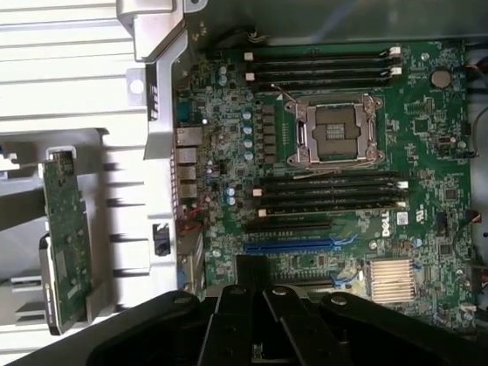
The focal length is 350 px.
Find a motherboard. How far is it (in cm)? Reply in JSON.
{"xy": [322, 156], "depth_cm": 35.6}
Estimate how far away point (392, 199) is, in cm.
35.2
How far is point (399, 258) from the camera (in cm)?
35.8
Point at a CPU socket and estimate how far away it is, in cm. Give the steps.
Location: (335, 125)
Edge pixels: (296, 133), (375, 131)
Span in pixels = √((375 - 296)² + (133 - 131)²) = 79 px
Actual span ≈ 8.2 cm
Distance from the camera = focal length · actual span / span in pixels = 350 · 8.2 / 79 = 36.3 cm
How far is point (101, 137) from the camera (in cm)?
37.8
